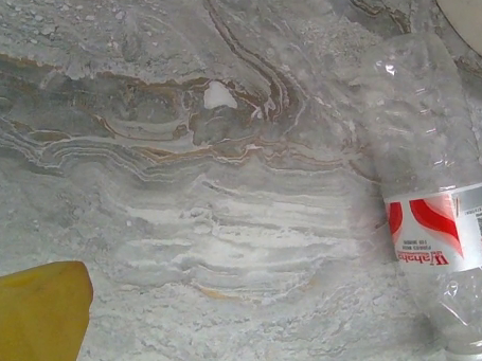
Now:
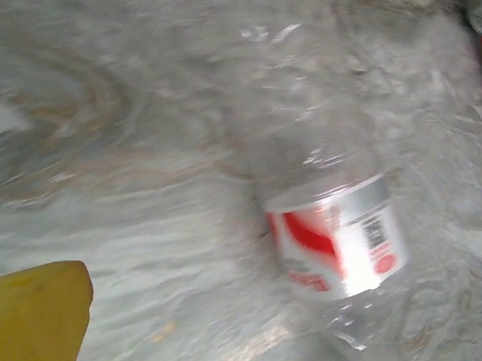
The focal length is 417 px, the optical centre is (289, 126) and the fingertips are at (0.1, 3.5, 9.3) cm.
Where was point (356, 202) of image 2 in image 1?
[470, 198]
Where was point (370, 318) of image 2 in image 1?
[474, 295]
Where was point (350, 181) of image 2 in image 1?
[464, 182]
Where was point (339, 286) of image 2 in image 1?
[457, 261]
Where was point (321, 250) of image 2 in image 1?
[444, 231]
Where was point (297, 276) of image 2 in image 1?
[416, 255]
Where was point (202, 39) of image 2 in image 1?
[346, 67]
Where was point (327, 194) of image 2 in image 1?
[448, 188]
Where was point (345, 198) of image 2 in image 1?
[463, 193]
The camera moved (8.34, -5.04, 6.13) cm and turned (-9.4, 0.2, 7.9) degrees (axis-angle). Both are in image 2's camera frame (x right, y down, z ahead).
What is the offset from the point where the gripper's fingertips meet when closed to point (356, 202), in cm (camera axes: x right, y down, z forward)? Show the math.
Same point in image 1: (470, 198)
Lens distortion: small
Without the rotation = (470, 198) rotated by (9.4, -0.2, -7.9) degrees = (470, 104)
Shift in x = 470 - 356 = 114 px
Pixels from centre = 470 - 289 = 181 px
Depth = (focal length * move right - pixels from centre * move ahead) / shift = (417 * 8.34 - 181 * 6.13) / 114 = (3477.78 - 1109.53) / 114 = 2368.25 / 114 = 20.8 cm
Right of the camera = (x - centre x) * depth / focal length = (356 - 289) * 20.8 / 417 = 3.3 cm
Down from the camera = (y - centre y) * depth / focal length = (202 - 126) * 20.8 / 417 = 3.8 cm
From the fingertips = (right, down, depth) - fingertips = (3.3, 3.8, 20.8) - (0.1, 3.5, 9.3) = (3.2, 0.3, 11.5) cm
Would the fingertips close on that exact spot? no
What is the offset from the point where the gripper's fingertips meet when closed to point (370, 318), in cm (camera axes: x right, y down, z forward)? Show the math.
Same point in image 1: (474, 295)
Lens distortion: small
Without the rotation = (474, 295) rotated by (9.4, -0.2, -7.9) degrees = (480, 195)
Shift in y = 195 - 318 = -123 px
Pixels from centre = 195 - 126 = 69 px
Depth = (focal length * move down - pixels from centre * move ahead) / shift = (417 * (-5.04) - 69 * 6.13) / (-123) = (-2101.68 - 422.97) / (-123) = -2524.65 / (-123) = 20.5 cm
Right of the camera = (x - centre x) * depth / focal length = (370 - 289) * 20.5 / 417 = 4.0 cm
Down from the camera = (y - centre y) * depth / focal length = (318 - 126) * 20.5 / 417 = 9.4 cm
From the fingertips = (right, down, depth) - fingertips = (4.0, 9.4, 20.5) - (0.1, 3.5, 9.3) = (3.9, 5.9, 11.2) cm
Would the fingertips close on that exact spot? no
